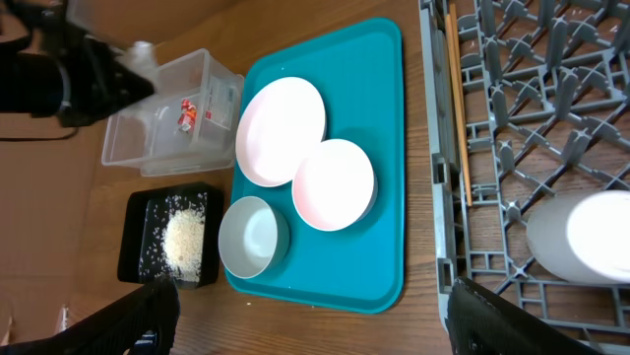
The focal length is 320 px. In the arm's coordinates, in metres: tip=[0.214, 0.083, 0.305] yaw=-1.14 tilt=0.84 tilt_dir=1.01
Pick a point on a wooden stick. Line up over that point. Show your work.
Wooden stick: pixel (451, 26)
Where the gripper would land: (444, 270)
Offset right in the picture ≈ 0.020 m
Offset up in the picture ≈ 0.290 m
Picture right, in the arm's axes = (cos(yaw), sin(yaw)) = (cos(-1.14), sin(-1.14)) = (0.418, -0.909)
Picture up, in the arm's axes = (-sin(yaw), cos(yaw)) = (0.909, 0.418)
Move = offset right × picture right + offset up × picture up = 0.020 × (0.418, -0.909) + 0.290 × (0.909, 0.418) = (0.272, 0.103) m
New position = tip + move = (0.214, 0.083) + (0.272, 0.103) = (0.486, 0.186) m
Distance to move = √(0.272² + 0.103²) = 0.291 m
Lined up before moving (within 0.02 m)? 0.291 ≥ 0.02, so no
